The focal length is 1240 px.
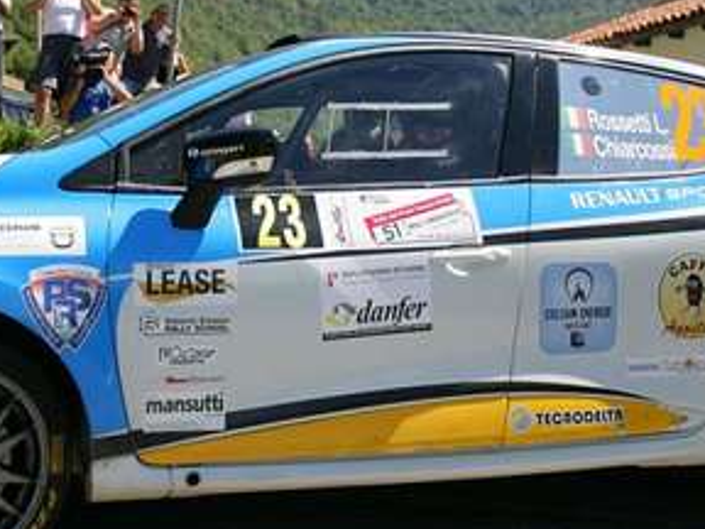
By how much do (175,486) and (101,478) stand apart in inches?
9.1

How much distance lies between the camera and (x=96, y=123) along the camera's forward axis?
4049 millimetres

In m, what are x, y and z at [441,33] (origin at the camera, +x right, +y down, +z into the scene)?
(0.30, -0.80, 4.39)

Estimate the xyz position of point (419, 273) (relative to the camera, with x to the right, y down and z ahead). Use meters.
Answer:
(0.21, 0.03, 4.00)

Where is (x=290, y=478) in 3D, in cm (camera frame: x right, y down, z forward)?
(-20, 67, 387)

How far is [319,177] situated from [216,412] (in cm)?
83

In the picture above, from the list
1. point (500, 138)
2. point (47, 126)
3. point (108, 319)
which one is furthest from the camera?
point (47, 126)

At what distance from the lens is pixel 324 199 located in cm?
396

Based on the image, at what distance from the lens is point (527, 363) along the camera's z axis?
419cm

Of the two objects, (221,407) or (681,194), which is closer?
(221,407)

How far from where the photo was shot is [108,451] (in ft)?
12.0

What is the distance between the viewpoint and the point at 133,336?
11.9 ft

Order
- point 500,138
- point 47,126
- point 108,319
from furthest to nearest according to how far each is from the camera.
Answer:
point 47,126 → point 500,138 → point 108,319

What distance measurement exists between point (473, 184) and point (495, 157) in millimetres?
147

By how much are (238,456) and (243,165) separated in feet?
2.93

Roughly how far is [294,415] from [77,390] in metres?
0.68

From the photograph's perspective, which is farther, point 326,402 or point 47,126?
point 47,126

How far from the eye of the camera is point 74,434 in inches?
144

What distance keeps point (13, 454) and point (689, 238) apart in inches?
95.0

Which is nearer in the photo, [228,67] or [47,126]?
[228,67]

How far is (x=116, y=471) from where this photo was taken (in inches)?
144

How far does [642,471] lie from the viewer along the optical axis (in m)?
5.70

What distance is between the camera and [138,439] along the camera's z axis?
12.1 ft
